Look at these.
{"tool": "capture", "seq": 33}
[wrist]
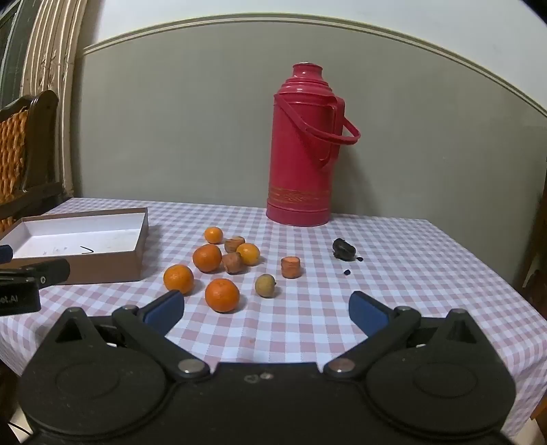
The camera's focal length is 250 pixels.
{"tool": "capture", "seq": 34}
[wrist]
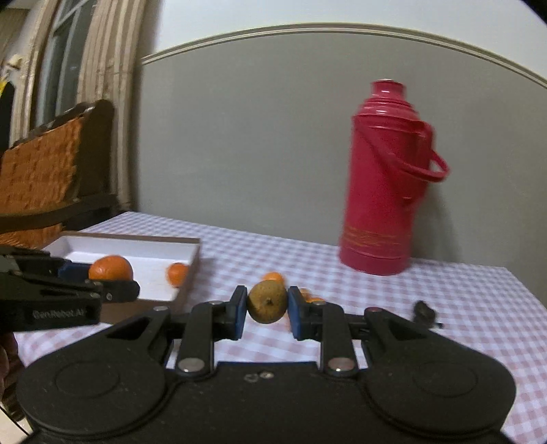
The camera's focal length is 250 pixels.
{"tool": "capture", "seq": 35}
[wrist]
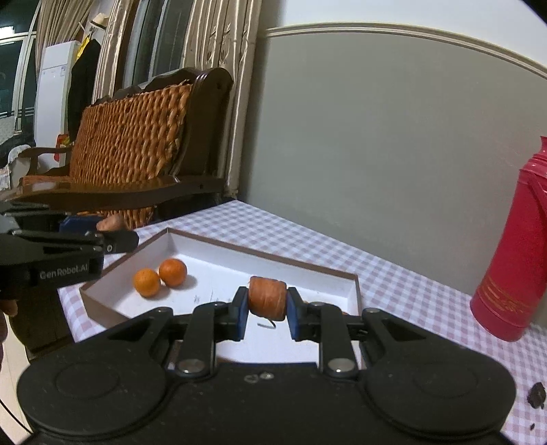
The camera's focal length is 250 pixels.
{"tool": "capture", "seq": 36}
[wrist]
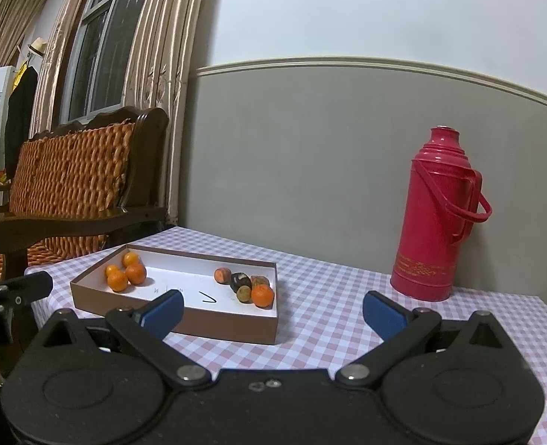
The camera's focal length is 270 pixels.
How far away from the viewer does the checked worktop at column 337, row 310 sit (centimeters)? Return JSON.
{"value_cm": 47.5}

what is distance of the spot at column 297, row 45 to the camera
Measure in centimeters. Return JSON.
{"value_cm": 72.8}

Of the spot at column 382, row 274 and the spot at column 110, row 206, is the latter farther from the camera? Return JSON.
{"value": true}

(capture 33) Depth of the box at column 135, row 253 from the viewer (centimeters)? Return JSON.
{"value_cm": 30.5}

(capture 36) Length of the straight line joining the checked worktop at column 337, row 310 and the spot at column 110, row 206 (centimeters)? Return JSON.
{"value_cm": 73.4}

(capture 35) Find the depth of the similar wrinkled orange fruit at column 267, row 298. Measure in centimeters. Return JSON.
{"value_cm": 13.0}

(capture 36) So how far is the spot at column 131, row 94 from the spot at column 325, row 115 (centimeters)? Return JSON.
{"value_cm": 74.4}

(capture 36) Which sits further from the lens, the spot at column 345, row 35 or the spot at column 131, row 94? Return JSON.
{"value": "spot at column 131, row 94"}

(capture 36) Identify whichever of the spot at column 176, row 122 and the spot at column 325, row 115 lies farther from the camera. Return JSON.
{"value": "spot at column 176, row 122"}

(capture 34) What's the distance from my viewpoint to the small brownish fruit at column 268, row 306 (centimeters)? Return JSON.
{"value_cm": 12.8}

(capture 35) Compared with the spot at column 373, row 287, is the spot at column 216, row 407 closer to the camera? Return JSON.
{"value": true}

